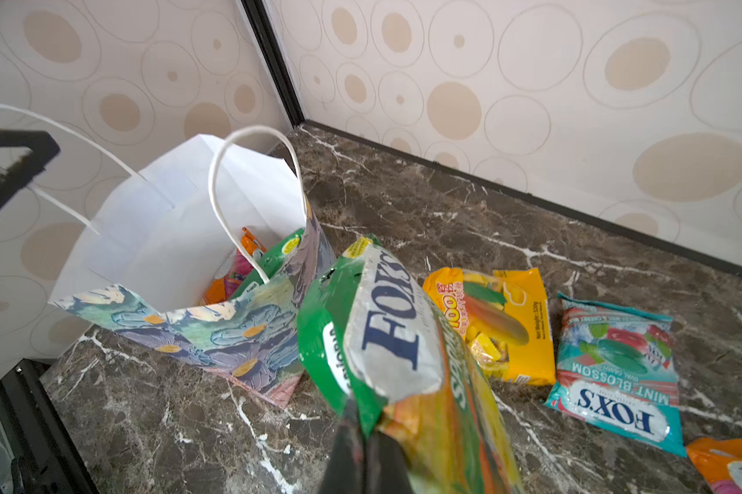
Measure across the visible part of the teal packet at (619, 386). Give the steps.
Real span: about 14.9 cm
Edges: (610, 430), (635, 309)
Span in pixels = sqrt((635 - 610)^2 + (430 - 309)^2) = 124 px
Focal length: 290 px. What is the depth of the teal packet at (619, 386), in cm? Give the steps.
Distance from the camera = focal length * real span / span in pixels = 290 * 14.9 / 124 = 34.8 cm
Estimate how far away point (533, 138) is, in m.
0.49
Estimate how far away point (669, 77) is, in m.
0.34
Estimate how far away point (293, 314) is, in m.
0.28
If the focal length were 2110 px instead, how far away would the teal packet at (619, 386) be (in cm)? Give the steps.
Distance from the camera = focal length * real span / span in pixels = 2110 * 14.9 / 124 = 253.5 cm
